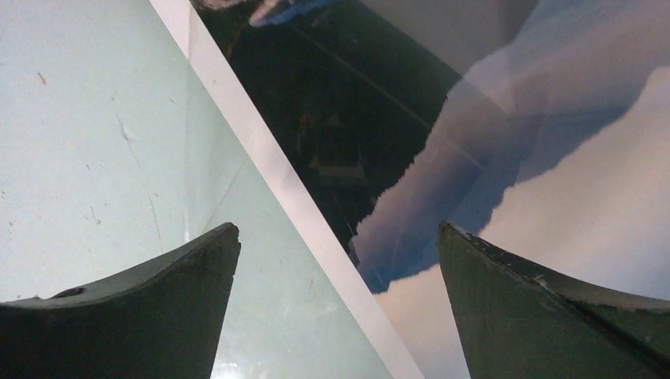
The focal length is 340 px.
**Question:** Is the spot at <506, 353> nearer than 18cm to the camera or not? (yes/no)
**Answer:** yes

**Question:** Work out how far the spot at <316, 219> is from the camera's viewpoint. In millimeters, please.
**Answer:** 189mm

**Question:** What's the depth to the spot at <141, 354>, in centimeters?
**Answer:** 7.7cm

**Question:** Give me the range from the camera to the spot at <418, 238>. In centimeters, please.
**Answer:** 18.9cm

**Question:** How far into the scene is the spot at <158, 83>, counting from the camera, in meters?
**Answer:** 0.185m

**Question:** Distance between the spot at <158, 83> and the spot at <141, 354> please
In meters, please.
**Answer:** 0.154m

